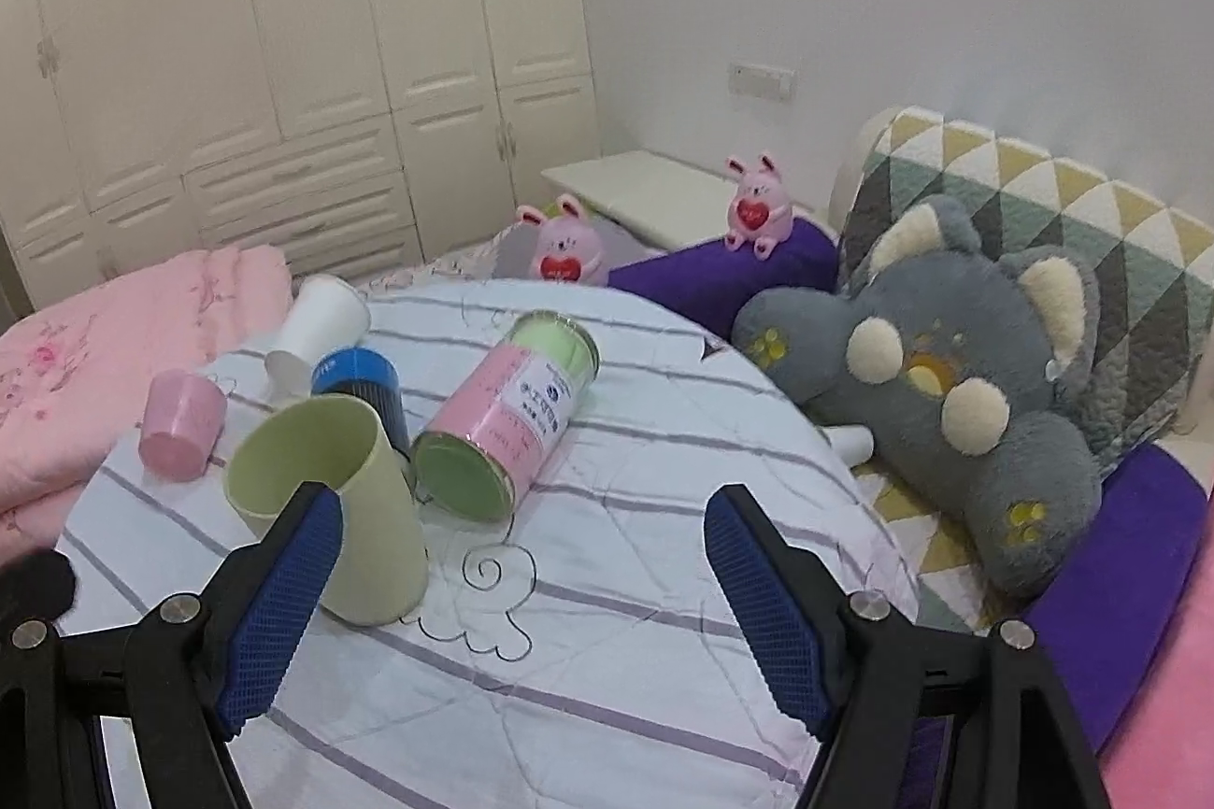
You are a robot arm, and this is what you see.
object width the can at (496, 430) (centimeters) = 6
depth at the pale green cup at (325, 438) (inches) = 11
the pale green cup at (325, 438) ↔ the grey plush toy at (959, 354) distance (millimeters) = 698
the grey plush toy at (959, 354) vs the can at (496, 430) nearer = can
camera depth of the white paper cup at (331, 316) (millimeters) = 459
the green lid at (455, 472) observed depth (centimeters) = 30
